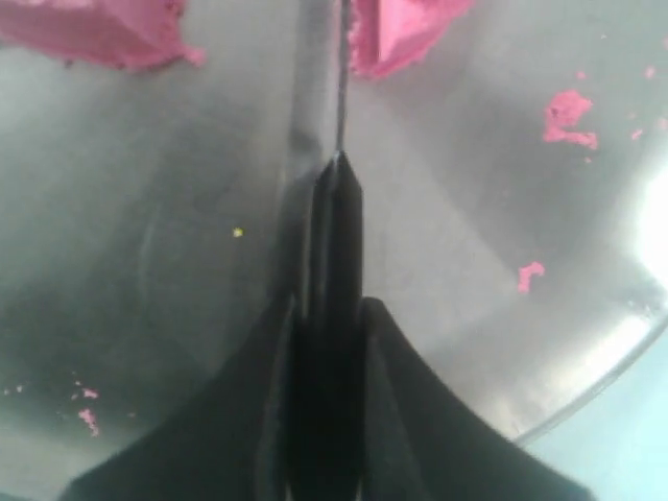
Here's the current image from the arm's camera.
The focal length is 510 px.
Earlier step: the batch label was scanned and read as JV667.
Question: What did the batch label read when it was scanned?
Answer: The batch label read JV667.

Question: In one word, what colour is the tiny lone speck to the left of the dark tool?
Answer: Yellow

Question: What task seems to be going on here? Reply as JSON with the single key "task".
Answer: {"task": "cutting soft material with a handheld tool"}

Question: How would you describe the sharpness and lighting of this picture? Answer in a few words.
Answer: Slightly blurry, with bright glare at right

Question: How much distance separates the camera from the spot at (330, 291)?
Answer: 112 mm

